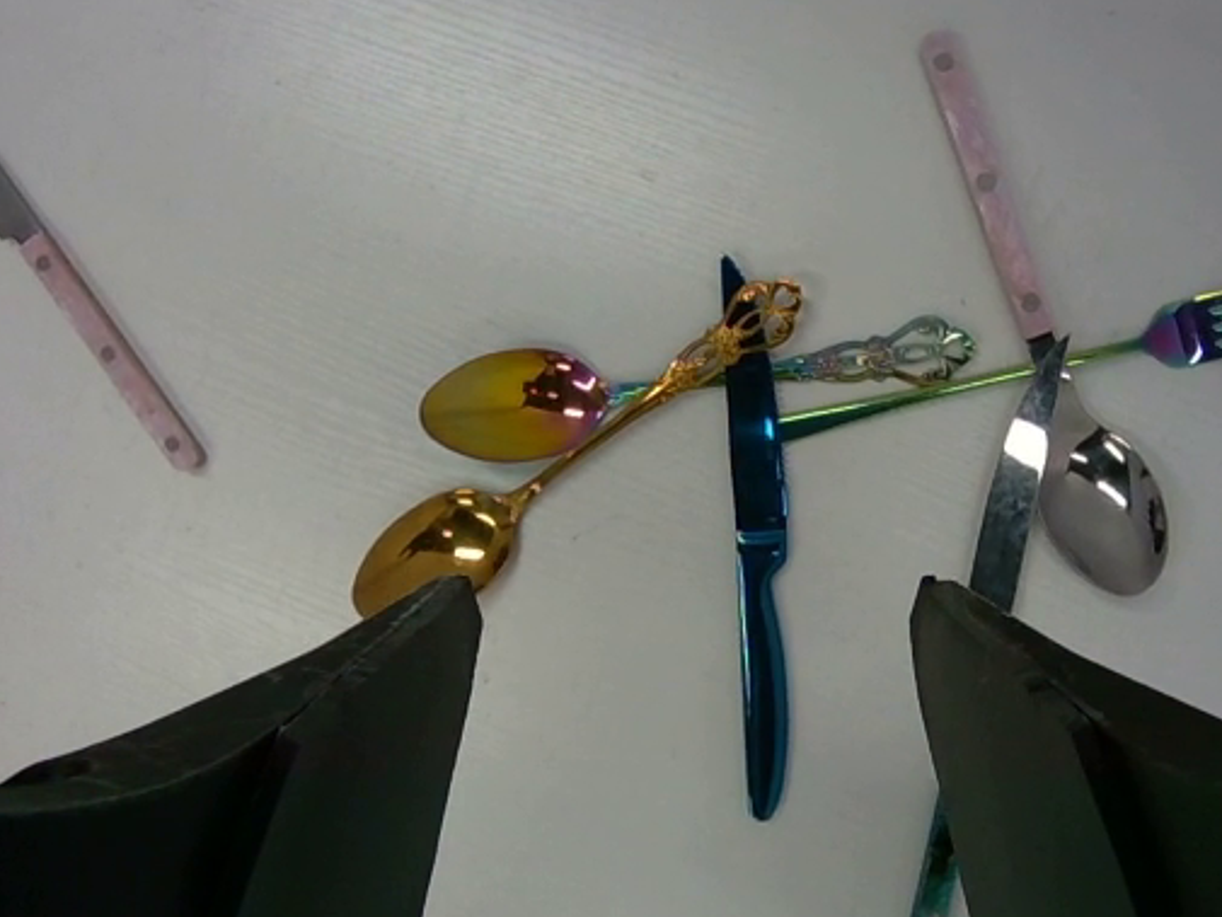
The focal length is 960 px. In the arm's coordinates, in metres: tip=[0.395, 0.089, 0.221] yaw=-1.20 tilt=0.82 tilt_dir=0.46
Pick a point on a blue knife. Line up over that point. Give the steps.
Blue knife: at (758, 480)
Where the gripper would land: (753, 496)
Error right in the picture ≈ 0.002 m
Error up in the picture ≈ 0.006 m
Picture right, in the arm's axes = (cos(yaw), sin(yaw)) = (cos(-1.20), sin(-1.20)) = (0.362, -0.932)
Picture up, in the arm's axes = (-sin(yaw), cos(yaw)) = (0.932, 0.362)
Move = error right * picture right + error up * picture up = 0.002 * (0.362, -0.932) + 0.006 * (0.932, 0.362) = (0.006, 0.000) m
New position = tip + move = (0.395, 0.089) + (0.006, 0.000) = (0.401, 0.089) m
Distance to move = sqrt(0.006^2 + 0.000^2) = 0.006 m
Lined up already (within 0.02 m)? 0.006 < 0.02, so yes
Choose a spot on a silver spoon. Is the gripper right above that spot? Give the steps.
Silver spoon: at (1102, 504)
Where the gripper would land: (753, 496)
Error right in the picture ≈ 0.122 m
Error up in the picture ≈ -0.001 m
Picture right, in the arm's axes = (cos(yaw), sin(yaw)) = (cos(-1.20), sin(-1.20)) = (0.362, -0.932)
Picture up, in the arm's axes = (-sin(yaw), cos(yaw)) = (0.932, 0.362)
Move = error right * picture right + error up * picture up = 0.122 * (0.362, -0.932) + (-0.001) * (0.932, 0.362) = (0.043, -0.114) m
New position = tip + move = (0.395, 0.089) + (0.043, -0.114) = (0.438, -0.025) m
Distance to move = sqrt(0.043^2 + (-0.114)^2) = 0.122 m
Lined up (within 0.02 m)? 0.122 >= 0.02, so no
